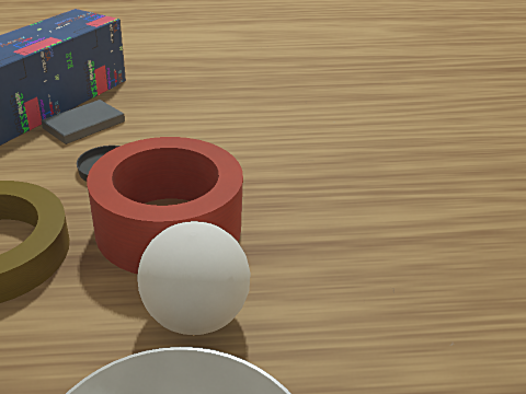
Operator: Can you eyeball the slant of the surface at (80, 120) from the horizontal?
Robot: 0 deg.
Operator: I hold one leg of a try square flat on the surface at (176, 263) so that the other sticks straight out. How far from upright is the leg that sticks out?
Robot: 36 deg.
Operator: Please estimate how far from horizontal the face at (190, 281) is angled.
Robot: 50 deg.
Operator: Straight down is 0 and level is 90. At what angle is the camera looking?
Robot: 55 deg.
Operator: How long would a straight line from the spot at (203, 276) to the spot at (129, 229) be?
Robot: 0.082 m.
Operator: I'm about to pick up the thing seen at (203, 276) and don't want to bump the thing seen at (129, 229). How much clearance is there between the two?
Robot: 0.005 m.
